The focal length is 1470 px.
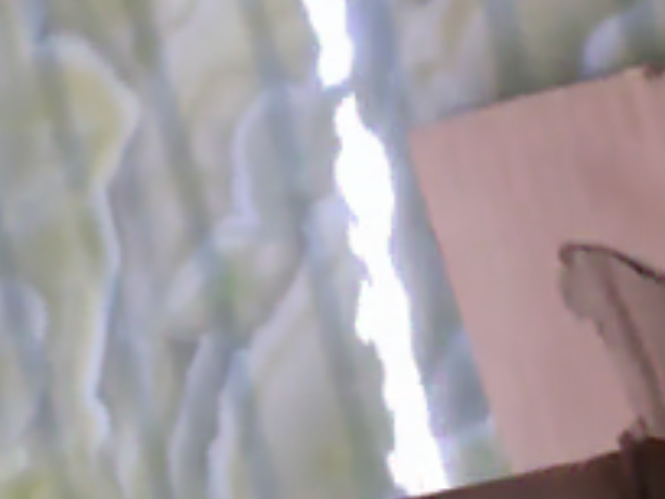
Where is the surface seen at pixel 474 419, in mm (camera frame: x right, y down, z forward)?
(42, 50, 435)

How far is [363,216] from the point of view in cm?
43.9

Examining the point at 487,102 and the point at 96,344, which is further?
the point at 96,344

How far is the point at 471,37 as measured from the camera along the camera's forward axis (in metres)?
0.408

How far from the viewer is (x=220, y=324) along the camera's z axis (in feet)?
1.555

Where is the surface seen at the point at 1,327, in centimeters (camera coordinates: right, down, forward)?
(-11.0, 2.6, 52.0)

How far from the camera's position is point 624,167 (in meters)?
0.386

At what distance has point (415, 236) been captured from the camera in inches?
16.96

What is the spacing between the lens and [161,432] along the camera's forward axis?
0.496m

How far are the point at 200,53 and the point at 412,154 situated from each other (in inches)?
3.07

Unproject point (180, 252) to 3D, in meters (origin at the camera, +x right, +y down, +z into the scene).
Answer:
(-0.047, 0.001, 0.476)

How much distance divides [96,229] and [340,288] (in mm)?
90

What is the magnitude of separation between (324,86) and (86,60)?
85mm

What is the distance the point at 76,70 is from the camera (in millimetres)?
480

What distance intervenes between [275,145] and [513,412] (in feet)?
0.354

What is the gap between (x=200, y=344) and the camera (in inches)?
18.90

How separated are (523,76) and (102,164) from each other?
149 millimetres

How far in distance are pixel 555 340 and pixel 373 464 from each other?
0.082 meters

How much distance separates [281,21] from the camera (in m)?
0.439
